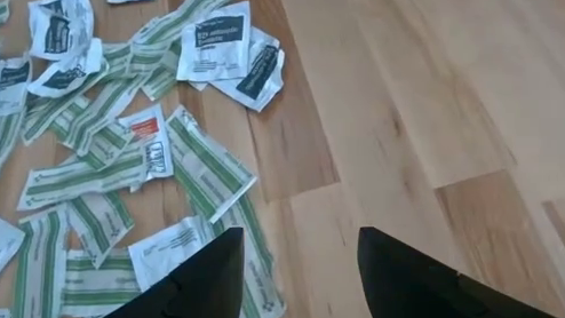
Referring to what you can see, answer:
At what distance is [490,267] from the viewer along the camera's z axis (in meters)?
0.17

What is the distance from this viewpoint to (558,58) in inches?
8.39

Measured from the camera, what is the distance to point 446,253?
17.9 cm

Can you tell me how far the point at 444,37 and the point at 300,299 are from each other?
0.587 feet

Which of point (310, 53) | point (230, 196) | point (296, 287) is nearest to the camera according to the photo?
point (296, 287)

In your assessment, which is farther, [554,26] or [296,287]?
[554,26]

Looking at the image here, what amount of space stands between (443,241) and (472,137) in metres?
0.06

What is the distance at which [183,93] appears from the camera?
258 mm

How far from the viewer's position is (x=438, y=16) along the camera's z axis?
24.4 cm

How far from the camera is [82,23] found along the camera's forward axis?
31.1 cm

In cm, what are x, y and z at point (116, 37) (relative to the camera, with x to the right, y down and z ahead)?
(-13.4, -9.8, 29.8)

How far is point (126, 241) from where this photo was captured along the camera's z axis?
21.5cm

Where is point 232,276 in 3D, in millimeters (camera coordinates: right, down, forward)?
(-12, 27, 85)

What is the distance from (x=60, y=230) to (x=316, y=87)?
186mm

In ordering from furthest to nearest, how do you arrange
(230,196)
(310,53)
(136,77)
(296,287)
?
(136,77)
(310,53)
(230,196)
(296,287)

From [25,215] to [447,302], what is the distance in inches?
10.47

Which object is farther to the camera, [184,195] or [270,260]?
[184,195]

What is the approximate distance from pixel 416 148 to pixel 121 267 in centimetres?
17.9

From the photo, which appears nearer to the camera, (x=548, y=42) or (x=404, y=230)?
(x=404, y=230)

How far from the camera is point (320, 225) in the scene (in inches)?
7.78

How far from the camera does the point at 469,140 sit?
0.20m

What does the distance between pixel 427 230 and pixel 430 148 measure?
46 millimetres

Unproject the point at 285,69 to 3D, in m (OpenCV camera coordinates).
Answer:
(0.002, -0.059, 0.250)
